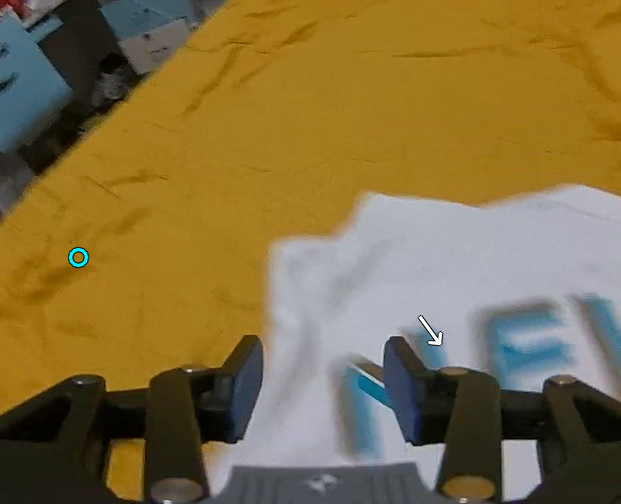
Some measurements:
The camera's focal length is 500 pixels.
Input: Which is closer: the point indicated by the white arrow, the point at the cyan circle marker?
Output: the point indicated by the white arrow
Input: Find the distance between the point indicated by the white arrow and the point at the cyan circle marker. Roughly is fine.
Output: 45 cm
